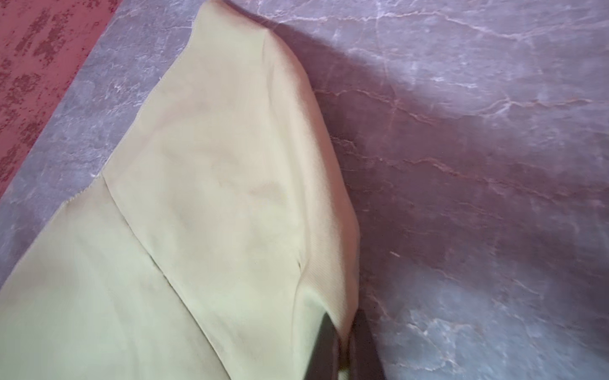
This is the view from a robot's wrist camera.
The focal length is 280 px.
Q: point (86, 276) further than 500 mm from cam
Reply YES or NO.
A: NO
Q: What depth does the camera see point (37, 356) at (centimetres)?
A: 27.8
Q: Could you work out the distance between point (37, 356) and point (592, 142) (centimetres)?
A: 43.1
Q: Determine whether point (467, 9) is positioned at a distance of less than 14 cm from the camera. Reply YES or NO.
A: NO
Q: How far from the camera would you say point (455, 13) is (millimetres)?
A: 187
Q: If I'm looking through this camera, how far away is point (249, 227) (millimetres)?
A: 203
